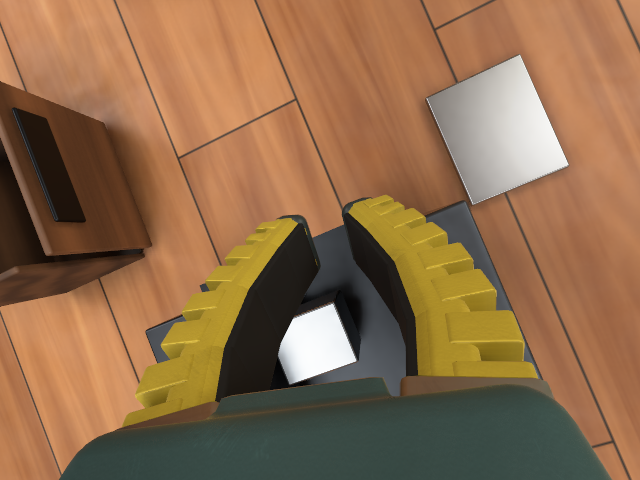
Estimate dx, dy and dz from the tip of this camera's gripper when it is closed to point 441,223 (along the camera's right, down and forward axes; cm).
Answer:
(6.1, -0.9, 3.5)

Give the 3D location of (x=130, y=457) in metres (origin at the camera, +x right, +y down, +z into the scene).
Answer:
(-0.029, 0.033, 0.050)

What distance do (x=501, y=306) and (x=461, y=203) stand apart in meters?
0.058

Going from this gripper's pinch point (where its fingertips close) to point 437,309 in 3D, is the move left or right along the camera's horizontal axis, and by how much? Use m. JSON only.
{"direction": "right", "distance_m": 0.022}

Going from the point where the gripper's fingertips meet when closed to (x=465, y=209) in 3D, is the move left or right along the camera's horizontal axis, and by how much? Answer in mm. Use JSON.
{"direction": "right", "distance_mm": 73}

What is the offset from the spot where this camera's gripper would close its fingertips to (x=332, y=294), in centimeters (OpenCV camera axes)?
(0.6, 4.7, 14.1)

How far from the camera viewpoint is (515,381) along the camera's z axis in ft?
0.174

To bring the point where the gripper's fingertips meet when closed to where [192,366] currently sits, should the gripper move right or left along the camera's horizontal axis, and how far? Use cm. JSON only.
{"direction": "left", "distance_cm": 3.5}

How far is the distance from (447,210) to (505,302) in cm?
5.7

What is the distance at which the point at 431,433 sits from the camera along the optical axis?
0.136 feet

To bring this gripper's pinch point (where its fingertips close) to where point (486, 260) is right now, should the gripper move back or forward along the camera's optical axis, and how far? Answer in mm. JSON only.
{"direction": "forward", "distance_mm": 32}

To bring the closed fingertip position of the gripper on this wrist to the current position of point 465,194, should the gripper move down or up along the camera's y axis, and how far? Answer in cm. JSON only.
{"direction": "up", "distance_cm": 3.9}

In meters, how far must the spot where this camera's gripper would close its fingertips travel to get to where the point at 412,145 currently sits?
0.180

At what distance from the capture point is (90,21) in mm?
328

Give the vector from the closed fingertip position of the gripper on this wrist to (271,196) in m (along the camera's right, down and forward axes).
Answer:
(-0.050, -0.041, 0.163)

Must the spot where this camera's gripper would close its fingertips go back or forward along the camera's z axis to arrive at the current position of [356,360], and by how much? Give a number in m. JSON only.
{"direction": "forward", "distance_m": 0.105}

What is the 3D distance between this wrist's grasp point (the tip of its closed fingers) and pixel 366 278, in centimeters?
16.0

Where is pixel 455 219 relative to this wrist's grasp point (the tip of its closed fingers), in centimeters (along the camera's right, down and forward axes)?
(6.8, -1.1, 3.3)

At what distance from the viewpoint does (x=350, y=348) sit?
0.245m
